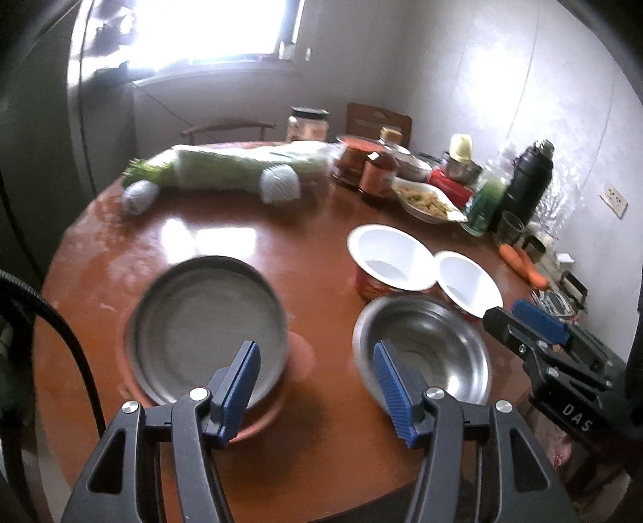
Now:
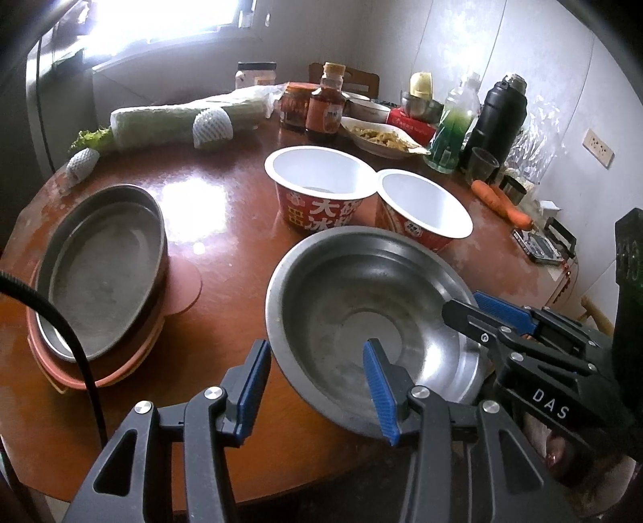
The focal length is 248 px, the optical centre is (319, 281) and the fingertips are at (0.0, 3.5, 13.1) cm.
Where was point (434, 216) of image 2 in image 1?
[473, 295]
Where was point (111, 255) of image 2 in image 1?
[219, 320]
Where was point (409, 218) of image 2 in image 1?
[458, 303]
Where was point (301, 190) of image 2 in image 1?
[382, 279]
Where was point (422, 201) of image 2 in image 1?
[465, 281]
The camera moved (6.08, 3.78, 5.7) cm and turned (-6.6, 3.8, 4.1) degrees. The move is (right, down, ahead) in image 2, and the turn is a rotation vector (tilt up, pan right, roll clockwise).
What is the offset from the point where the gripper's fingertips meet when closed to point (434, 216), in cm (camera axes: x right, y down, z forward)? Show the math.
Match in image 1: (473, 295)
Lens distortion: too large to triangulate
Depth ≈ 25.5 cm
Right of the camera ≈ 13.3 cm
Down from the camera ≈ -7.4 cm
From the fingertips = (right, down, depth) - fingertips = (13.3, -7.4, 25.5) - (0.0, 3.5, 13.1) = (13.3, -10.9, 12.4) cm
Would the fingertips close on that exact spot? no
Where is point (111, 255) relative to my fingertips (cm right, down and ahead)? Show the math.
Match in image 1: (219, 320)
Lens distortion: too large to triangulate
Depth ≈ 13.8 cm
Right of the camera ≈ -15.7 cm
Down from the camera ≈ -2.0 cm
From the fingertips = (right, down, depth) - fingertips = (-15.7, -2.0, 13.8) - (0.0, 3.5, 13.1) = (-15.7, -5.5, 0.7) cm
Would the fingertips close on that exact spot? no
